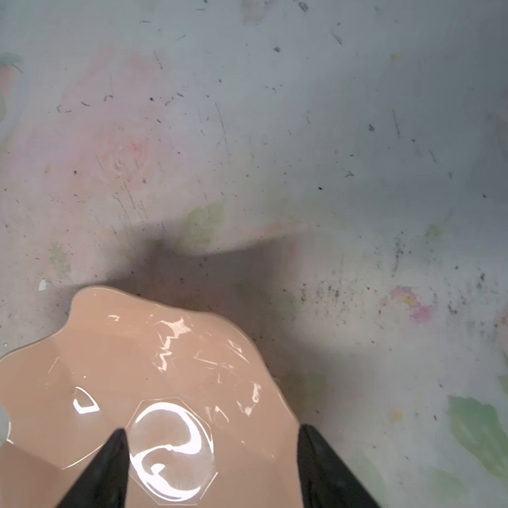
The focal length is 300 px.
| depth at the peach scalloped bowl @ (154,369) (cm) | 24.0 |
| the peach scalloped bowl @ (154,369) side-to-side offset (cm; count right as positive) | -4.2 |
